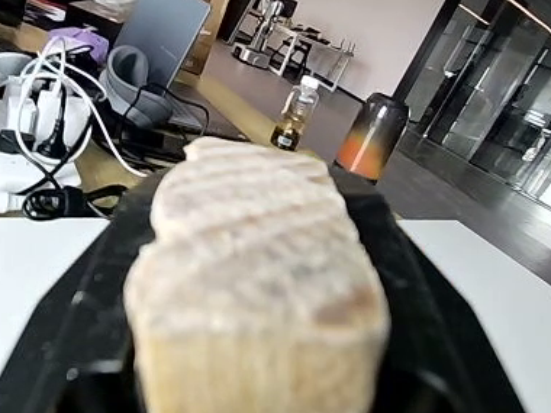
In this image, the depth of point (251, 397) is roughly 58 millimetres.
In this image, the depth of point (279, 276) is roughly 63 millimetres.
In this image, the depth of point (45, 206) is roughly 443 millimetres.
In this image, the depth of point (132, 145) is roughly 672 millimetres.
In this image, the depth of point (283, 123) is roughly 1009 millimetres.
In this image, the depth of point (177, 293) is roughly 61 millimetres.
